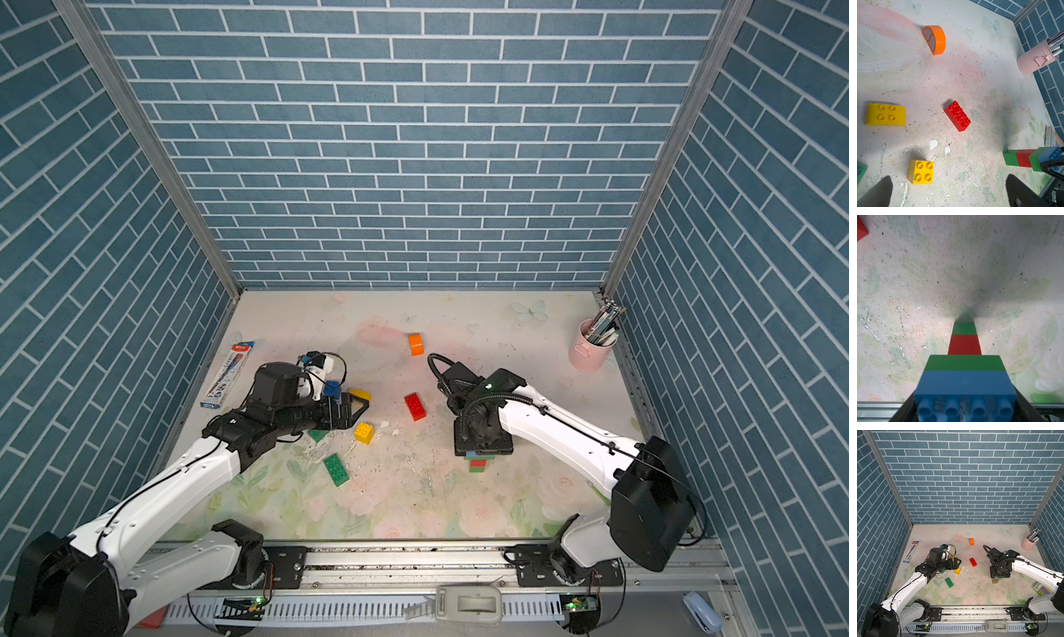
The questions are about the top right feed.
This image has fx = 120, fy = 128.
What's the distance to the yellow square brick at [921, 172] from the camera position in inches? 7.1 inches
In this image, is the orange round-top brick at [936, 39] narrower than 1 inch? Yes or no? no
which is nearer, the yellow round-top brick at [885, 114] or the red long brick at [957, 116] the yellow round-top brick
